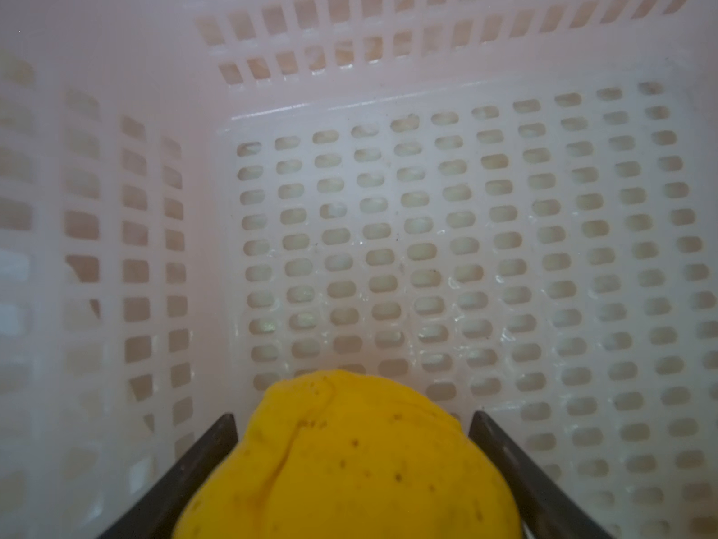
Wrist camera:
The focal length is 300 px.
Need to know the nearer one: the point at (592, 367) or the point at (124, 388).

point at (124, 388)

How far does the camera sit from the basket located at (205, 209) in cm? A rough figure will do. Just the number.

11

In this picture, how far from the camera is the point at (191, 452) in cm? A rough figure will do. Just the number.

8

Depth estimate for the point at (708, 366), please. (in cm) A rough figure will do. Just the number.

11

